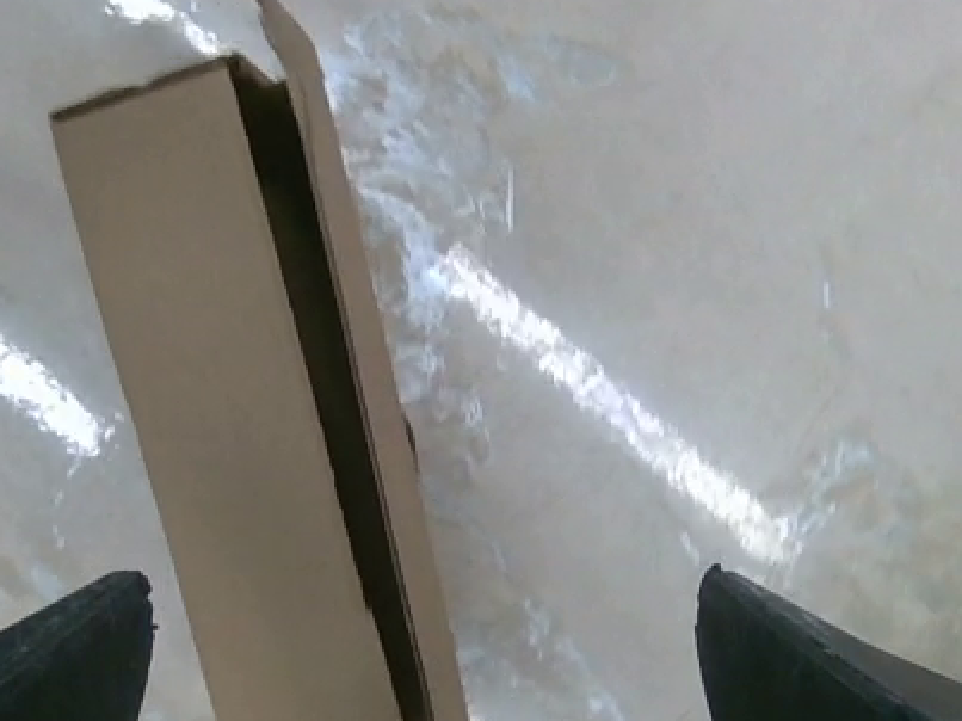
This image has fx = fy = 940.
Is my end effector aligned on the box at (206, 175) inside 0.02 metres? no
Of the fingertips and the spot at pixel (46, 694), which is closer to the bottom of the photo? The spot at pixel (46, 694) is closer to the bottom edge than the fingertips.
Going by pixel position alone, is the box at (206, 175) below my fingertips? No.
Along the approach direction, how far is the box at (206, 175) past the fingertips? Looks like 11.5 centimetres.
